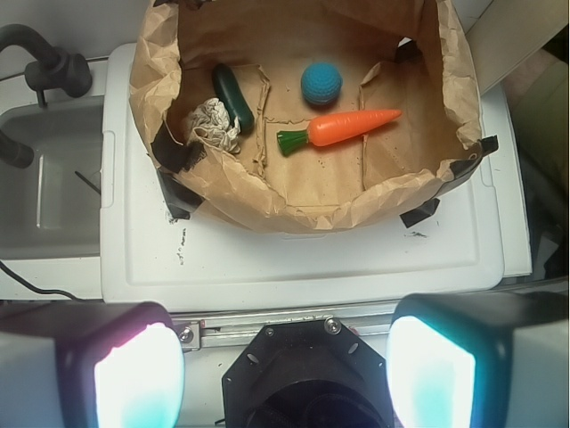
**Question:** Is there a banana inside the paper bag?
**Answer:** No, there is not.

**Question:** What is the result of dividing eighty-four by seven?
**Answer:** Eighty-four divided by seven equals twelve.

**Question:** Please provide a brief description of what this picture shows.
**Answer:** An open brown paper bag holding several small objects, including what looks like a carrot, rests on a white surface beside a sink, with parts of a gripper visible at the bottom.

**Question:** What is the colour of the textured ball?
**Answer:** Blue.

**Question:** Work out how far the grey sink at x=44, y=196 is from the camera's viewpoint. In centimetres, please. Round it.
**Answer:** About 32 cm.

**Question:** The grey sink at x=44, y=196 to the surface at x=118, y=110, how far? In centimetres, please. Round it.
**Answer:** Roughly 13 cm.

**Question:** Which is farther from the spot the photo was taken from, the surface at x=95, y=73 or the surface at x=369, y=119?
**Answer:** The surface at x=95, y=73 sits farther back.

